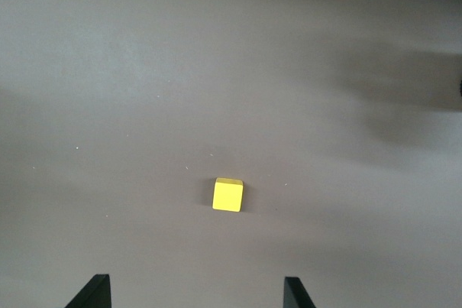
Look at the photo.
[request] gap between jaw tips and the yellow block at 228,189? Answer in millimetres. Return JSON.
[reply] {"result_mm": 364}
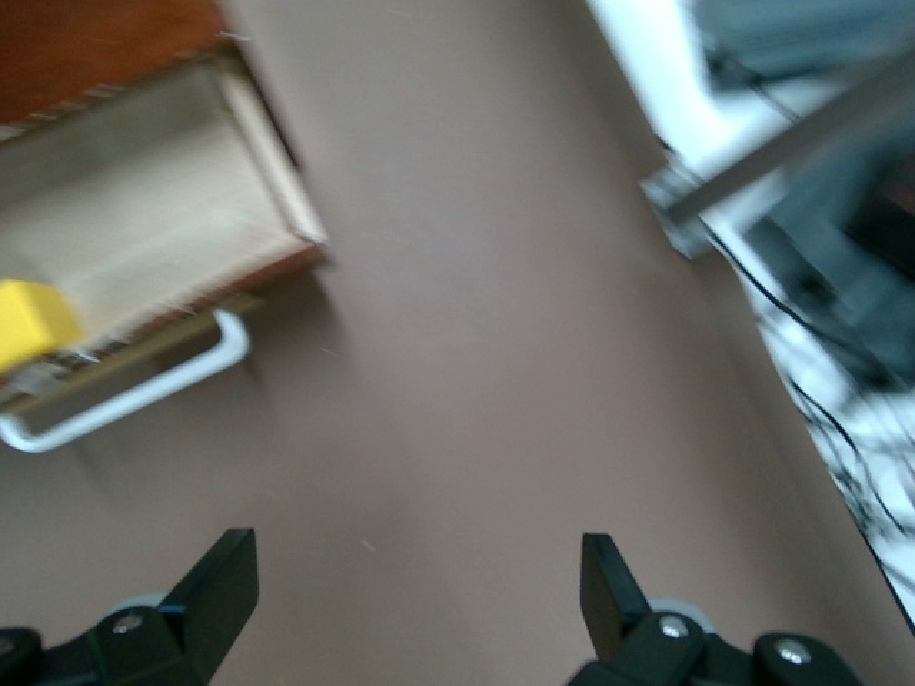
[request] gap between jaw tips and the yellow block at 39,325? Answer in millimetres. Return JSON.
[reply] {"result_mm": 337}
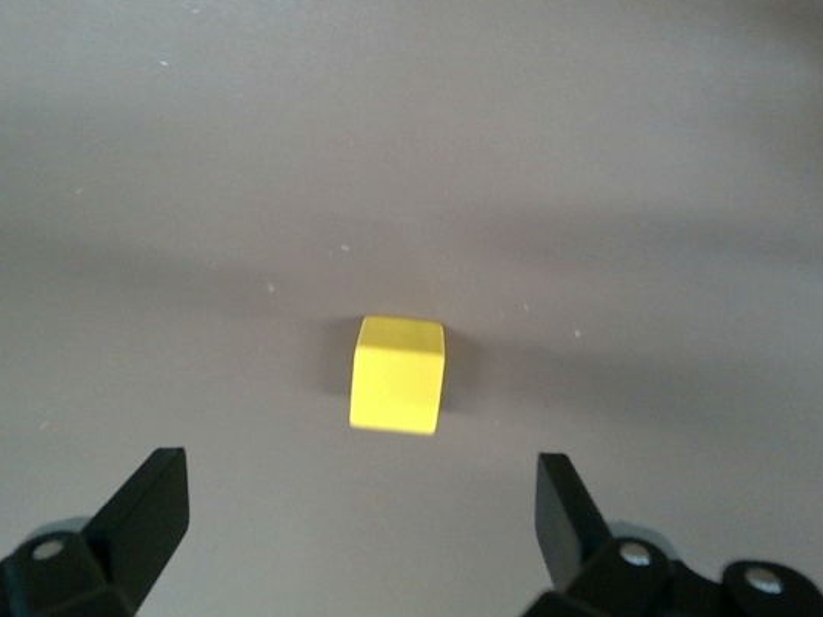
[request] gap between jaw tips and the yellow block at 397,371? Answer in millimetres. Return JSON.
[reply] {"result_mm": 165}
